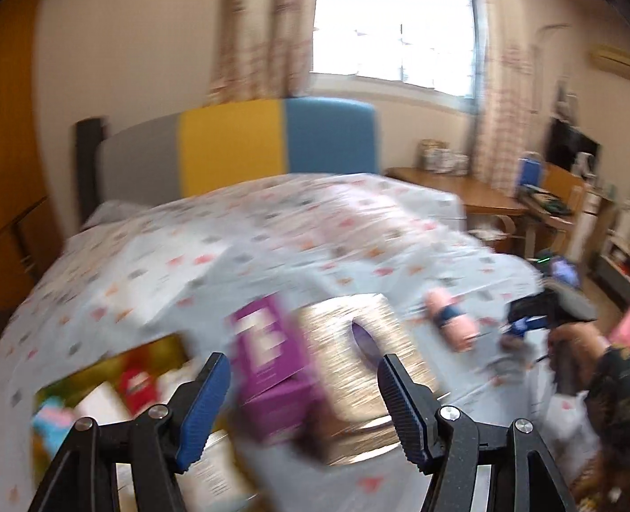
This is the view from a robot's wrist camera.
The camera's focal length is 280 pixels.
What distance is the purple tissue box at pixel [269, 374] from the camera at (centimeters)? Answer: 19.9 centimeters
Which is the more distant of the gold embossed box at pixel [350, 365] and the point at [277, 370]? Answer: the gold embossed box at pixel [350, 365]
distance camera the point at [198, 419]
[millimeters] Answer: 70 millimeters
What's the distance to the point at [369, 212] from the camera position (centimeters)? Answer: 67.5 centimeters
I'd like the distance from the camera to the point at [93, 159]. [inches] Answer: 32.6 inches
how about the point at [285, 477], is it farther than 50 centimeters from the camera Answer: no
